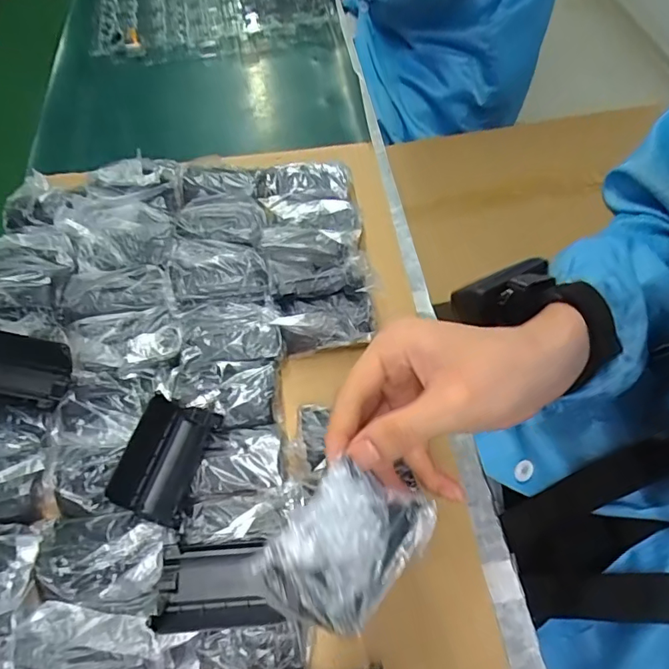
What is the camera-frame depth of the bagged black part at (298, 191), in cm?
43.2
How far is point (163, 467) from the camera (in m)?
0.299
